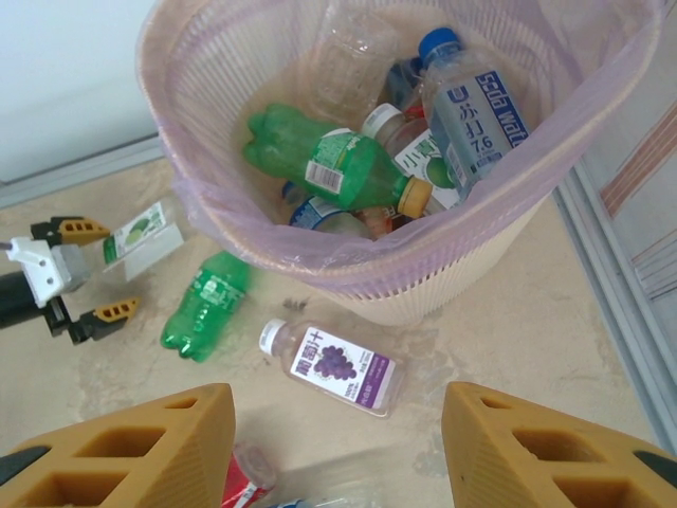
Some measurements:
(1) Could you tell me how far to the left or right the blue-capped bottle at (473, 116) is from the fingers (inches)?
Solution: 3.7 in right
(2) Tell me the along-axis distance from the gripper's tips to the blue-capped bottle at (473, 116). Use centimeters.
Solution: ~24.2 cm
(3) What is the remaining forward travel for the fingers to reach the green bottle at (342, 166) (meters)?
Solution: ~0.245 m
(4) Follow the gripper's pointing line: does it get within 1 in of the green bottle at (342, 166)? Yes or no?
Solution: Yes
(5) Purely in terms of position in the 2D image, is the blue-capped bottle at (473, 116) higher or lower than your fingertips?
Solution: Higher
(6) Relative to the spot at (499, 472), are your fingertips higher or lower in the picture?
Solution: Higher
